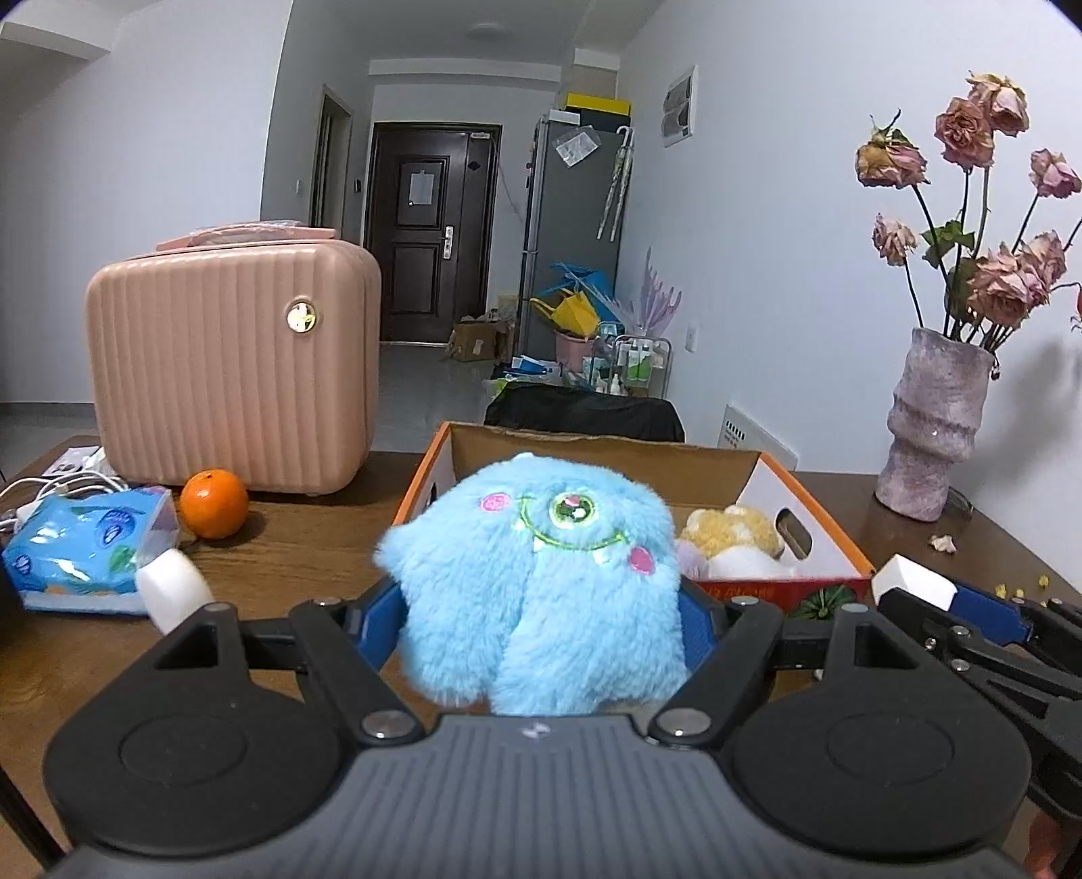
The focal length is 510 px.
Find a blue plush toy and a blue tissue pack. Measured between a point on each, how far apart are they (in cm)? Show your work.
Blue plush toy: pixel (539, 578), depth ≈ 12.5 cm
Blue tissue pack: pixel (129, 535), depth ≈ 26.3 cm
Gap across the image ≈ 28.6 cm
Depth gap = 26.3 − 12.5 = 13.8 cm
Total distance = √(gap across the image² + depth gap²) = √(28.6² + 13.8²) = 31.8 cm
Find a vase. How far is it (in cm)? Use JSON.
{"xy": [933, 419], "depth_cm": 47.7}
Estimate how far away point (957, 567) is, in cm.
42.1
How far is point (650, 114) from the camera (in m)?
2.211
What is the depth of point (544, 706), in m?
0.108
